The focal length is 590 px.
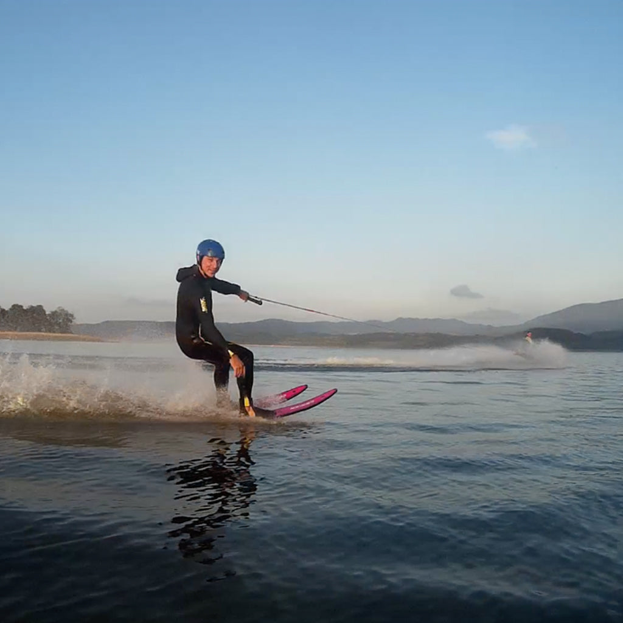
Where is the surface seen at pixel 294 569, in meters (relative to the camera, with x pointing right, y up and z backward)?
(-0.11, -1.70, -3.86)

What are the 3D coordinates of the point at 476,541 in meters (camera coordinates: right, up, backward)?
(1.28, -1.78, -4.54)

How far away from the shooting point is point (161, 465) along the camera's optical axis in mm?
6777

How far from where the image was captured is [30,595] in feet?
11.0

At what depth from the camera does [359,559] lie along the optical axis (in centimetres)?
408

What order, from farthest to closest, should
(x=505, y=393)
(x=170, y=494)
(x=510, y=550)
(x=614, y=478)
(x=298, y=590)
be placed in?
(x=505, y=393) > (x=614, y=478) > (x=170, y=494) > (x=510, y=550) > (x=298, y=590)

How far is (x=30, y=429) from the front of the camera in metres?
8.91

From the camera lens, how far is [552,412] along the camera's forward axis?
13180mm

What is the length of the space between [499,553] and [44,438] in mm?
6482

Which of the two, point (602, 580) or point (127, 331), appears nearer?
point (602, 580)

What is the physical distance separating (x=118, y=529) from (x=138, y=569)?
2.75 feet

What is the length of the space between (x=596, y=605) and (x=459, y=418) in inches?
328

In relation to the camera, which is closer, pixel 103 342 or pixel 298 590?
pixel 298 590

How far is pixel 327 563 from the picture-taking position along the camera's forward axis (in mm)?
3984

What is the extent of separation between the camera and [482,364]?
1427 inches

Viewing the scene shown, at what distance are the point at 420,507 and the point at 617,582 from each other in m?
1.84

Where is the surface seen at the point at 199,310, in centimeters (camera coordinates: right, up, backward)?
(-203, 2, -1060)

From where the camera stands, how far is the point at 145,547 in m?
4.11

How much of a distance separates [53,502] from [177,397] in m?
6.64

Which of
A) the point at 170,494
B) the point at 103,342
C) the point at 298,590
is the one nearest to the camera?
the point at 298,590

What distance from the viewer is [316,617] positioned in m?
3.22

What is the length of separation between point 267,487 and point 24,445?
3754 millimetres

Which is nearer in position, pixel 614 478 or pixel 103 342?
pixel 614 478
